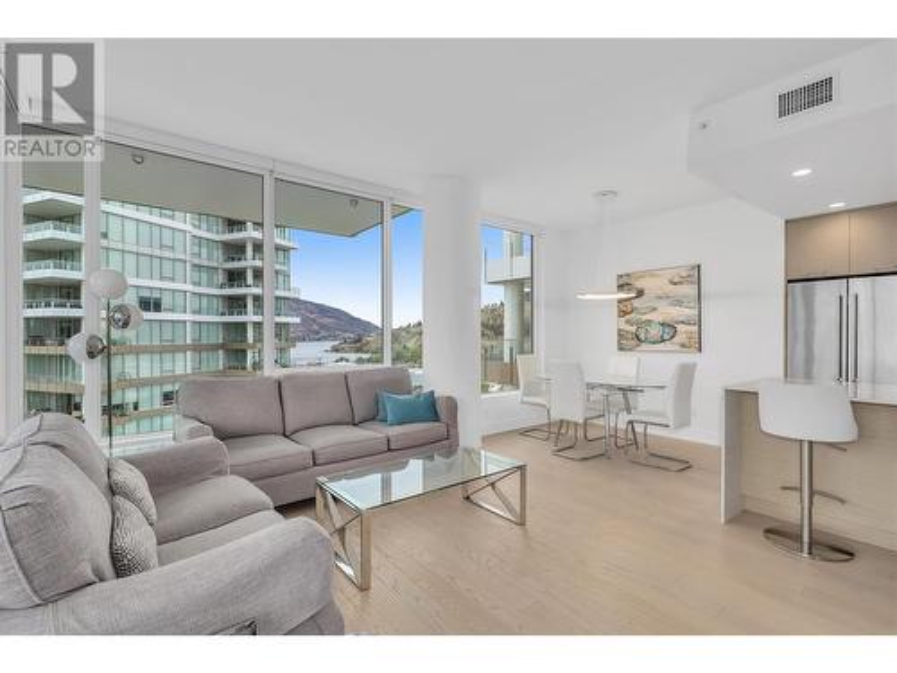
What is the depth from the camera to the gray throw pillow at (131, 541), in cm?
130.8
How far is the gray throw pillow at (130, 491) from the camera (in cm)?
170.7
